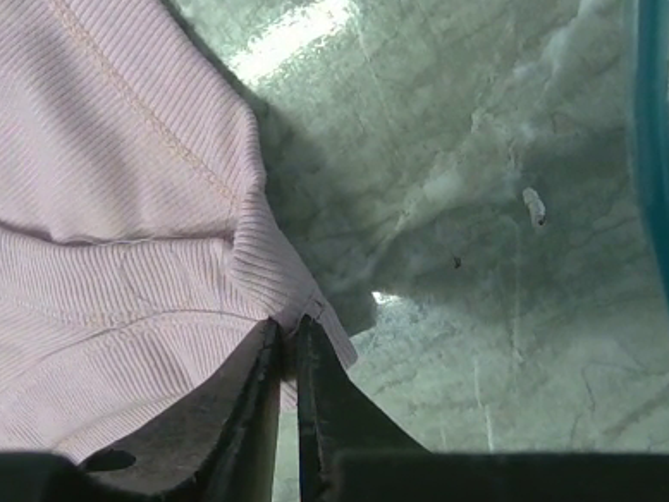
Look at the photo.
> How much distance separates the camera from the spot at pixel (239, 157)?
15 cm
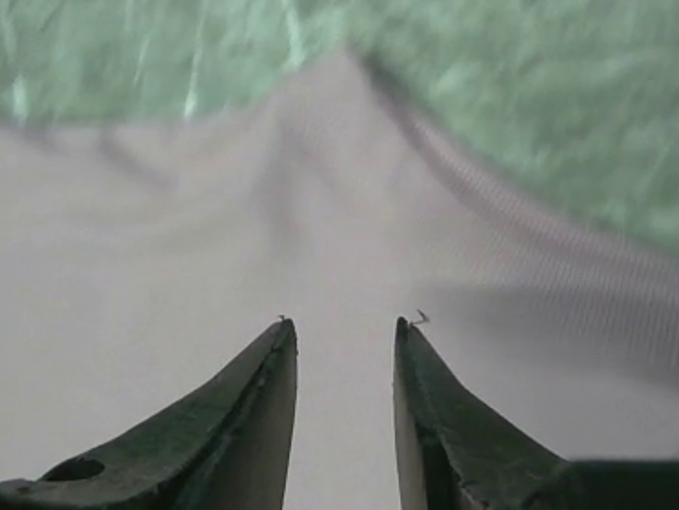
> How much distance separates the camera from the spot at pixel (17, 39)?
24 cm
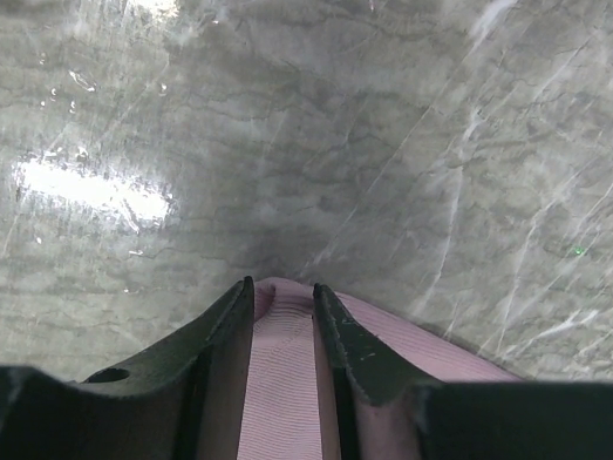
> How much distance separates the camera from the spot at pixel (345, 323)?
11 cm
